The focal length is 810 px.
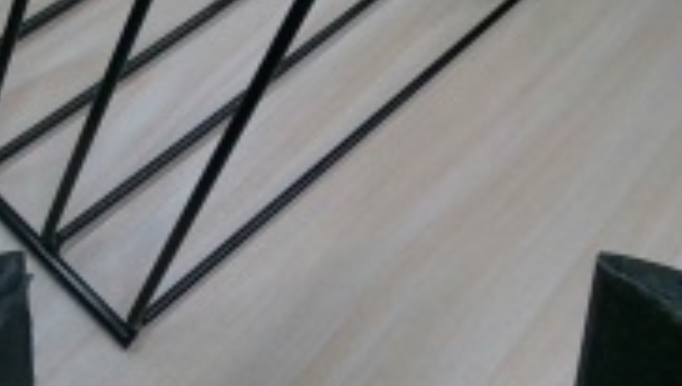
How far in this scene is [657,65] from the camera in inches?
11.59

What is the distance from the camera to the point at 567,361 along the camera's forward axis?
23.0 centimetres

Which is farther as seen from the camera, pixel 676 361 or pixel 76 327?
pixel 76 327

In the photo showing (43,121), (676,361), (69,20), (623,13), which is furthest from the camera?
(623,13)

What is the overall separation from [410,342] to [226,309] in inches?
1.98

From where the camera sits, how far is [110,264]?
0.213 m

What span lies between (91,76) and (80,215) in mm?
50

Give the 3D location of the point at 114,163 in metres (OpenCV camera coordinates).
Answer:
(-0.066, -0.009, 0.228)

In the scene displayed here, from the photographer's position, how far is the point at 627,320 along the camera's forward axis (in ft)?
0.304

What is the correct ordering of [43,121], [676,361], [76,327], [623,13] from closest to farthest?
[676,361]
[76,327]
[43,121]
[623,13]

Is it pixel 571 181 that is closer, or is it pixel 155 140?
pixel 155 140

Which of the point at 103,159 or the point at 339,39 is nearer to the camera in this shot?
the point at 103,159

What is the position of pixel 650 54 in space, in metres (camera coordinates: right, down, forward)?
(0.104, -0.046, 0.296)

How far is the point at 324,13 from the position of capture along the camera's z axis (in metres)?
0.274

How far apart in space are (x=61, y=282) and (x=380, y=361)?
0.087 metres

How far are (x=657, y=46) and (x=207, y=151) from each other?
0.163m

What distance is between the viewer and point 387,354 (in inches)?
8.58

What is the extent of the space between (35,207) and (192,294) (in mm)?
50

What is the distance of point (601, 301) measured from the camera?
0.317 feet

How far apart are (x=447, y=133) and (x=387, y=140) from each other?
0.020 metres

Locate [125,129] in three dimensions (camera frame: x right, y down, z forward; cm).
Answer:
(-6.4, -1.9, 23.5)

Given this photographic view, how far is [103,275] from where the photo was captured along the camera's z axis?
0.211 meters

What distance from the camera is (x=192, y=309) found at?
0.694 feet
